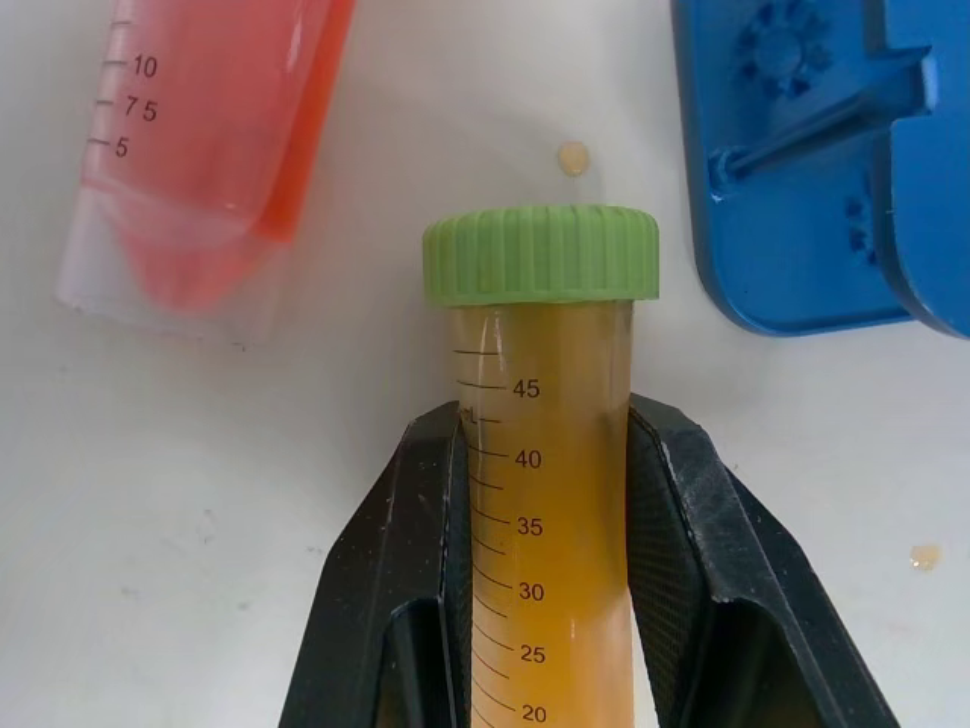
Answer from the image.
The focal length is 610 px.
Checking: how far is the yellow test tube @ (540,284) from my camera right now? Roughly is fine.
Answer:
8 cm
Need the green cap @ (567,254)'s length. Roughly is fine.
Answer:
3 cm
is the green cap @ (567,254) over 3 cm wide
Answer:
No
